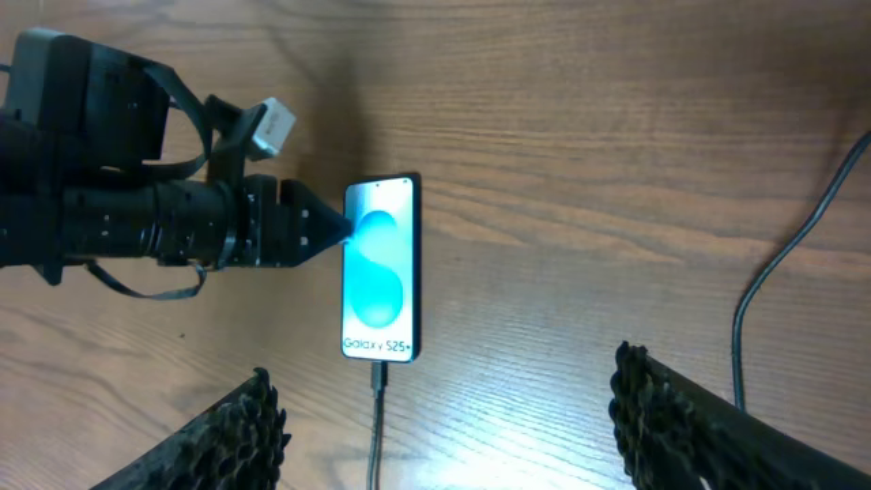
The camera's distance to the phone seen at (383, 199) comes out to 0.39m.
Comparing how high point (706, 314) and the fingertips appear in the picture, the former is higher.
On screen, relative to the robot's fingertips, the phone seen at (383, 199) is higher.
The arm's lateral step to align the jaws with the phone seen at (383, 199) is 0.04m left.
